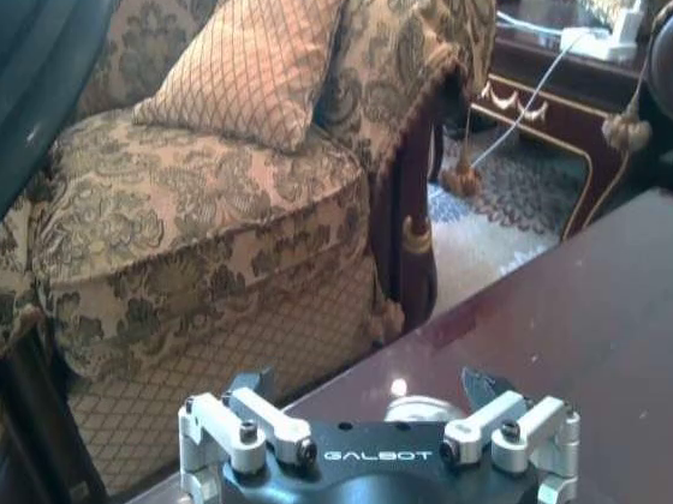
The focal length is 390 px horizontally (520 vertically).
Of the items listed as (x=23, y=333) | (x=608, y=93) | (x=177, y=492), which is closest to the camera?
(x=177, y=492)

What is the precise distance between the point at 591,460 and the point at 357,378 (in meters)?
0.161

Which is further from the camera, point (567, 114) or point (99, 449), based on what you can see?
point (567, 114)

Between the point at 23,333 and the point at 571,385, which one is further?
the point at 23,333

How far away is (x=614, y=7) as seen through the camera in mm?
1212

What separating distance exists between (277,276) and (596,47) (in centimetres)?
96.7

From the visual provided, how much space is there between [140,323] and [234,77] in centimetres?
43.0

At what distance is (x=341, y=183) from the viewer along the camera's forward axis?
0.716 meters

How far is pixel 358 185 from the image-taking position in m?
0.727

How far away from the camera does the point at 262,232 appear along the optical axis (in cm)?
64.7

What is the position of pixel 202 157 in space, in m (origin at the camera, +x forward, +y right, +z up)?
(0.744, -0.253, 0.134)

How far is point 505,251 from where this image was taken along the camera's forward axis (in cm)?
135.6

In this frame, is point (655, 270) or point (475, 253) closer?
point (655, 270)

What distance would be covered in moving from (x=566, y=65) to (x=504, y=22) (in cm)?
39.5

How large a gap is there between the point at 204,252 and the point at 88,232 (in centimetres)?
16.9

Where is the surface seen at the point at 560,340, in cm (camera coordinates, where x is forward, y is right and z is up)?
(32.4, 19.0, -5.6)

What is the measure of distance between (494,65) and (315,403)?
1.243 metres

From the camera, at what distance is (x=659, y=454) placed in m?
0.252

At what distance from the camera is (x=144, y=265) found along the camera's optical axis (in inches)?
22.59

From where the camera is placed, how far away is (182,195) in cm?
65.8

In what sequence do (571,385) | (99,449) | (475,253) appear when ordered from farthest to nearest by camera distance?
(475,253) > (99,449) > (571,385)

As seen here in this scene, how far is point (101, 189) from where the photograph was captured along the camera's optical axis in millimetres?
664

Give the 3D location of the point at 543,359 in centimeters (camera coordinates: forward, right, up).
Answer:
(30.9, 16.7, -6.5)
